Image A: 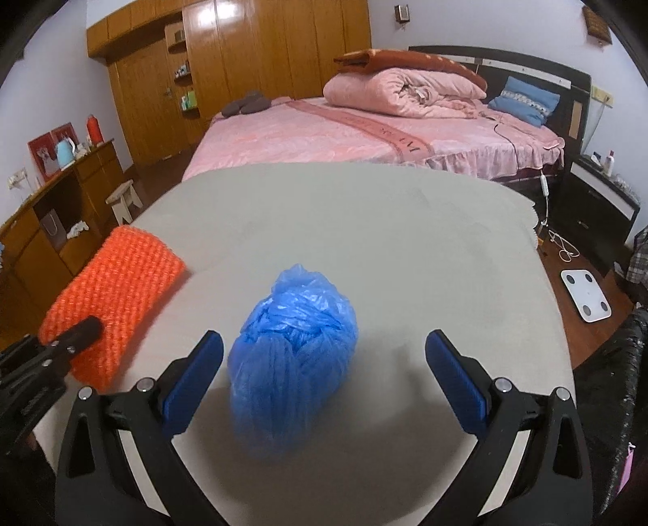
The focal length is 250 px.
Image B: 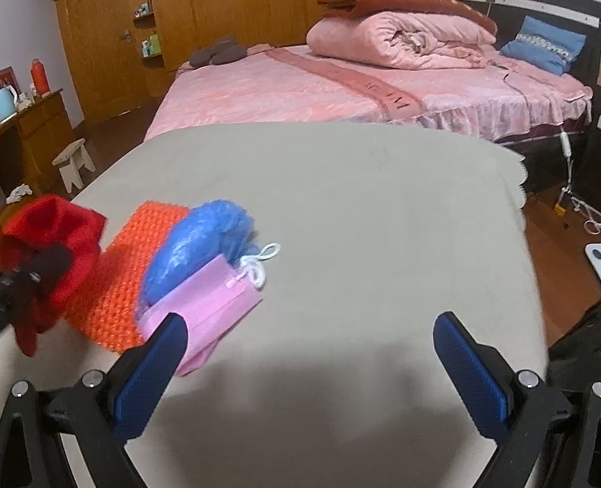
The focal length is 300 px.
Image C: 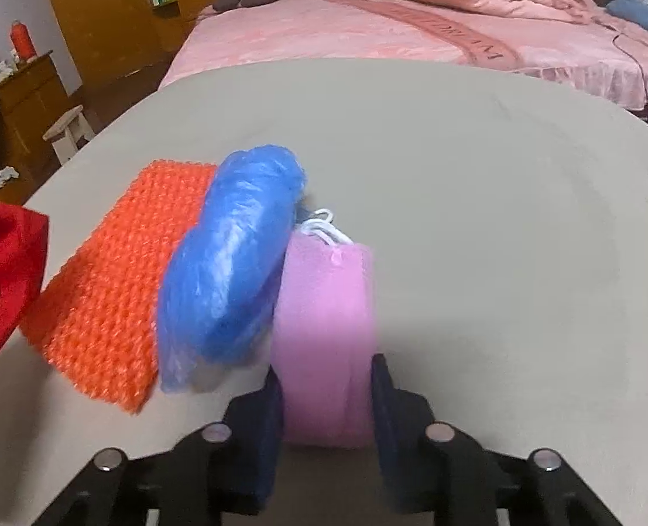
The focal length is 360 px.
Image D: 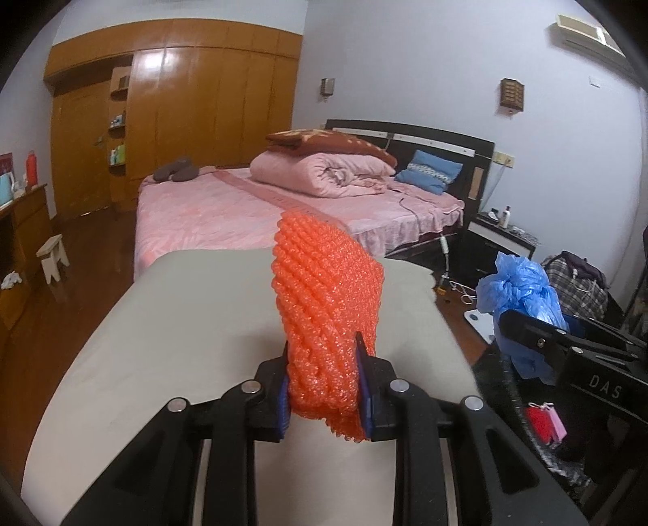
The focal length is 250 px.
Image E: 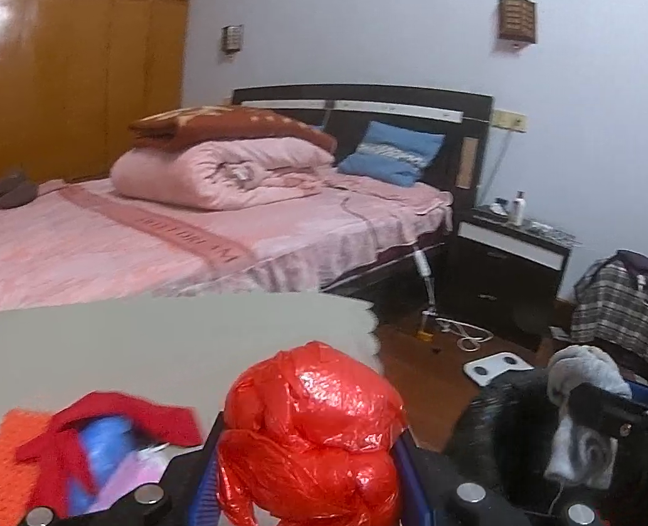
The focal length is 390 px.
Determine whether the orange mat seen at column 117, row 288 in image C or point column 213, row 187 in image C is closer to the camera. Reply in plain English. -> Of the orange mat seen at column 117, row 288 in image C and point column 213, row 187 in image C, the one in front from the camera's view is point column 213, row 187 in image C.
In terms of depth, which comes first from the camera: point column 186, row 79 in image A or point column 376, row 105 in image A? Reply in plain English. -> Comparing point column 186, row 79 in image A and point column 376, row 105 in image A, the smaller distance from the camera belongs to point column 376, row 105 in image A.
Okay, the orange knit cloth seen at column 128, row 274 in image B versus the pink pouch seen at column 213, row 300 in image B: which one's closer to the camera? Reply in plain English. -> When the orange knit cloth seen at column 128, row 274 in image B and the pink pouch seen at column 213, row 300 in image B are compared by distance to the camera, the closer is the pink pouch.
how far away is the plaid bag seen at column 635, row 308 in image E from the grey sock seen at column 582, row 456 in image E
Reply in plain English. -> The actual distance between the grey sock seen at column 582, row 456 in image E and the plaid bag seen at column 635, row 308 in image E is close to 1.552 m.
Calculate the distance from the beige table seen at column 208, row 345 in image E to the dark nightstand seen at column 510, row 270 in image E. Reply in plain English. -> In the real scene, the beige table seen at column 208, row 345 in image E and the dark nightstand seen at column 510, row 270 in image E are separated by 1.363 m, point to point.
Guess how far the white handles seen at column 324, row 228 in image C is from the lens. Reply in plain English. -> The camera sees the white handles seen at column 324, row 228 in image C at a depth of 0.160 m.
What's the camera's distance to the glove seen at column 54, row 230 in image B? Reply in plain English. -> By my estimate, the glove seen at column 54, row 230 in image B is 0.147 m from the camera.
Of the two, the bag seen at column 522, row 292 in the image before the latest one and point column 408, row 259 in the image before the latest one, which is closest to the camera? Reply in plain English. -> Of the bag seen at column 522, row 292 in the image before the latest one and point column 408, row 259 in the image before the latest one, the one in front from the camera's view is the bag seen at column 522, row 292 in the image before the latest one.
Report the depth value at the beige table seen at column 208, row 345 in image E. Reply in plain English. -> The range from the camera to the beige table seen at column 208, row 345 in image E is 0.397 m.
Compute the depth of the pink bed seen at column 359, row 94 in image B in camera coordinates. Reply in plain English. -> From where the picture was taken, the pink bed seen at column 359, row 94 in image B is about 0.722 m away.
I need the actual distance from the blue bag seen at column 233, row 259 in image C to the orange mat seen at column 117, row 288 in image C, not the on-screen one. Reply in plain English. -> As the crow flies, the blue bag seen at column 233, row 259 in image C to the orange mat seen at column 117, row 288 in image C is 0.085 m.
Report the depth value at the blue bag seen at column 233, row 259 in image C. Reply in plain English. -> By my estimate, the blue bag seen at column 233, row 259 in image C is 0.113 m from the camera.
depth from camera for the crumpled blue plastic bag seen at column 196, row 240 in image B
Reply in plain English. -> The crumpled blue plastic bag seen at column 196, row 240 in image B sits 0.175 m from the camera.
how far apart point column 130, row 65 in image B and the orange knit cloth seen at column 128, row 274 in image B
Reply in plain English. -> Going straight from point column 130, row 65 in image B to the orange knit cloth seen at column 128, row 274 in image B covers 3.671 m.
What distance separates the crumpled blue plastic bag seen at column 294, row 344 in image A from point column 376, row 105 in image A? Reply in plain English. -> distance from the crumpled blue plastic bag seen at column 294, row 344 in image A to point column 376, row 105 in image A is roughly 1.064 m
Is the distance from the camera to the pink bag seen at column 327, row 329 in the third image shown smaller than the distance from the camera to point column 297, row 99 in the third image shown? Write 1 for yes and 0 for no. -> 1
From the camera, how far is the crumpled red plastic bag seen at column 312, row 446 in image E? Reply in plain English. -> The distance from the camera to the crumpled red plastic bag seen at column 312, row 446 in image E is 0.088 m.
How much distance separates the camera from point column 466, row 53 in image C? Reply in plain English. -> Point column 466, row 53 in image C lies at roughly 0.563 m from the camera.
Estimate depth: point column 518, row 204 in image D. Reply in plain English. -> The estimated depth of point column 518, row 204 in image D from the camera is 1.344 m.
